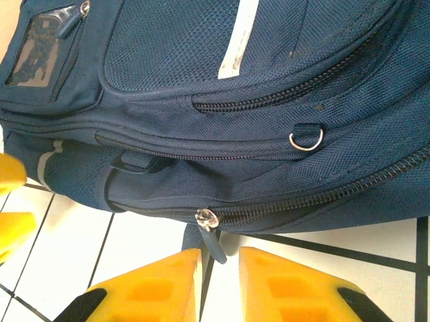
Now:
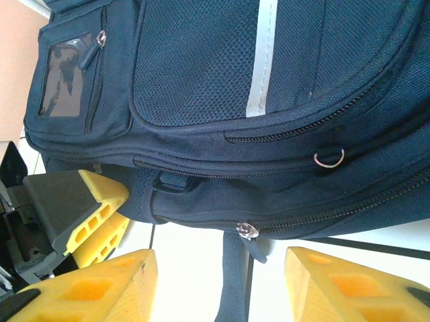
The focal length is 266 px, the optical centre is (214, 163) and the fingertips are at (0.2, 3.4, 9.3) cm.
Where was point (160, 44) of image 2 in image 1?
[141, 10]
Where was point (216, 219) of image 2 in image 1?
[175, 206]
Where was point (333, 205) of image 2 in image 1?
[305, 193]
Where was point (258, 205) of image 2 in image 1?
[223, 192]
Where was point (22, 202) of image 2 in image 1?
out of view
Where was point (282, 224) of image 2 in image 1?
[247, 212]
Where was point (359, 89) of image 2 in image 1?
[345, 47]
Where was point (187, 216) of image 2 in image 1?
[143, 202]
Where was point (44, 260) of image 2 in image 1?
out of view
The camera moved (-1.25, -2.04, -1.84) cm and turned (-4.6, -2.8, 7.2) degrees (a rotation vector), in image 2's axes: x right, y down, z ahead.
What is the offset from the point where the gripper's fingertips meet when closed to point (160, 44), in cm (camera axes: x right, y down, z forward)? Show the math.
In image 1: (141, 10)
Lens distortion: small
Without the rotation = (141, 10) rotated by (4.6, 2.8, -7.2) degrees = (131, -7)
Disparity in y = -7 - 44 = -51 px
Pixels from centre = -7 - 163 = -170 px
Depth = (focal length * move down - pixels from centre * move ahead) / disparity = (266 * (-2.04) - (-170) * (-1.84)) / (-51) = (-542.64 - 312.8) / (-51) = -855.44 / (-51) = 16.8 cm
Right of the camera = (x - centre x) * depth / focal length = (160 - 214) * 16.8 / 266 = -3.4 cm
Down from the camera = (y - centre y) * depth / focal length = (44 - 163) * 16.8 / 266 = -7.5 cm
Offset = (right, down, depth) - fingertips = (-3.4, -7.5, 16.8) - (0.2, 3.4, 9.3) = (-3.6, -10.9, 7.5) cm
Between the fingers? no
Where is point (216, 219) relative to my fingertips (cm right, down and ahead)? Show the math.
In image 1: (175, 206)
Lens distortion: small
Without the rotation = (175, 206) rotated by (4.6, 2.8, -7.2) degrees = (193, 188)
Disparity in y = 188 - 219 = -31 px
Pixels from centre = 188 - 163 = 25 px
Depth = (focal length * move down - pixels from centre * move ahead) / disparity = (266 * (-2.04) - 25 * (-1.84)) / (-31) = (-542.64 - (-46)) / (-31) = -496.64 / (-31) = 16.0 cm
Right of the camera = (x - centre x) * depth / focal length = (216 - 214) * 16.0 / 266 = 0.1 cm
Down from the camera = (y - centre y) * depth / focal length = (219 - 163) * 16.0 / 266 = 3.4 cm
Offset = (right, down, depth) - fingertips = (0.1, 3.4, 16.0) - (0.2, 3.4, 9.3) = (-0.1, 0.0, 6.7) cm
Between the fingers? no
